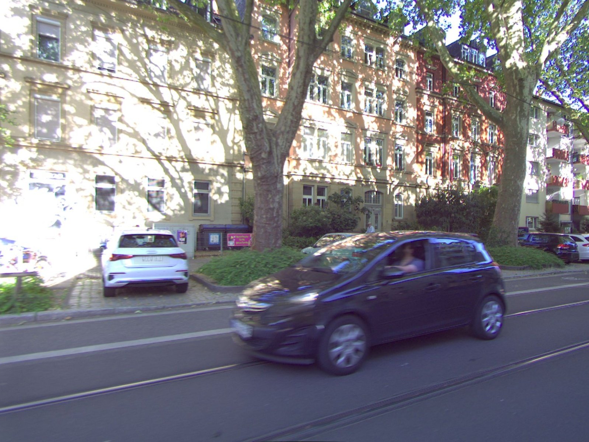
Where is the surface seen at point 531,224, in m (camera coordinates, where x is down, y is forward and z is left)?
(0.31, 37.33, -24.75)

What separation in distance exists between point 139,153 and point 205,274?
1195 cm

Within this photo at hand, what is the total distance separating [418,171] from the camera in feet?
95.6

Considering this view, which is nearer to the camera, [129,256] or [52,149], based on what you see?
[129,256]

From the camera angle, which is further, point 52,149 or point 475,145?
point 475,145

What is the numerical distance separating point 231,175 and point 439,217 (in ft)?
50.3

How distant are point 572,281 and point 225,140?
1764cm

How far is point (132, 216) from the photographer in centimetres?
1903

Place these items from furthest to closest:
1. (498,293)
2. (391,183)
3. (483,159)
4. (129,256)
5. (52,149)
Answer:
(483,159), (391,183), (52,149), (129,256), (498,293)

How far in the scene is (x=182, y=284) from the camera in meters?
8.29

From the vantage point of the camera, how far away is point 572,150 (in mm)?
40630

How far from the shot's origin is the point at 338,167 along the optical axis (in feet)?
80.4

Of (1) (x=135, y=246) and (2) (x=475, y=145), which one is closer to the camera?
(1) (x=135, y=246)

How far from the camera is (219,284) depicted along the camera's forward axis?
8584mm

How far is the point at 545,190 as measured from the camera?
40391 millimetres

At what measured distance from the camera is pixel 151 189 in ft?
64.1

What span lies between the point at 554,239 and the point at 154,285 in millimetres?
17709

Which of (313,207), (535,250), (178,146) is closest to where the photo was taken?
(535,250)

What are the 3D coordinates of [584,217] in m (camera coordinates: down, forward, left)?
(-0.40, 39.24, -32.06)

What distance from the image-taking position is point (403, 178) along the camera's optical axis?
2826 cm

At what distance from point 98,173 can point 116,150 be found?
4.72ft

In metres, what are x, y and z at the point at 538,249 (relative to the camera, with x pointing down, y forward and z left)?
(1.22, 15.68, -10.76)

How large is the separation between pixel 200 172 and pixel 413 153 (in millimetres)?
17247
